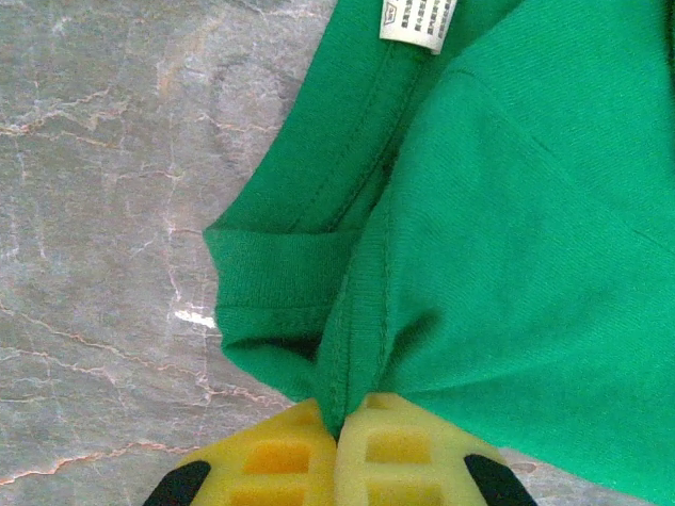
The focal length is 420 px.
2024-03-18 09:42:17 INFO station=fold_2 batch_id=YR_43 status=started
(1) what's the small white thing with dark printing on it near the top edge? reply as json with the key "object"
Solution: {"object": "clothing label"}
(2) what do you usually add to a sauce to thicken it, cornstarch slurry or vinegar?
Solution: cornstarch slurry
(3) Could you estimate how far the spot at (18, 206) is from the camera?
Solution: 0.122 m.
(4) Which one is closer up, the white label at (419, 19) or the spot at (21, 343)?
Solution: The white label at (419, 19).
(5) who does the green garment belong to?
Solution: can't tell from the photo
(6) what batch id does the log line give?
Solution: it's YR_43
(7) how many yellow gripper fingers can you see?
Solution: there are two yellow gripper fingers.
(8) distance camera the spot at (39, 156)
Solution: 0.118 m.
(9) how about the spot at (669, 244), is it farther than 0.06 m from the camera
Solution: Yes.
